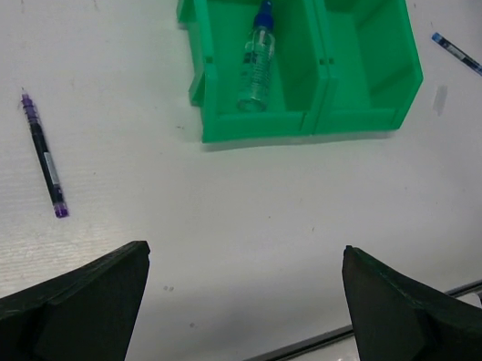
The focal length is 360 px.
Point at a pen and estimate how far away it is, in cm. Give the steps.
Position in the image: (52, 180)
Opposite edges: (24, 90), (63, 217)
Size in pixels = √((63 − 24)² + (217 − 90)²) = 133 px
Physical size ≈ 12.3 cm
Depth = focal length × physical size / size in pixels = 360 × 12.3 / 133 = 33.3 cm
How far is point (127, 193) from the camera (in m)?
0.34
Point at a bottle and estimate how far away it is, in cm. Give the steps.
Position in the image: (254, 86)
Opposite edges: (244, 53), (272, 57)
Size in pixels = √((272 − 244)² + (57 − 53)²) = 28 px
Physical size ≈ 3.0 cm
Depth = focal length × physical size / size in pixels = 360 × 3.0 / 28 = 38.6 cm
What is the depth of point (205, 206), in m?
0.36
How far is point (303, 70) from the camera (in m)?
0.36
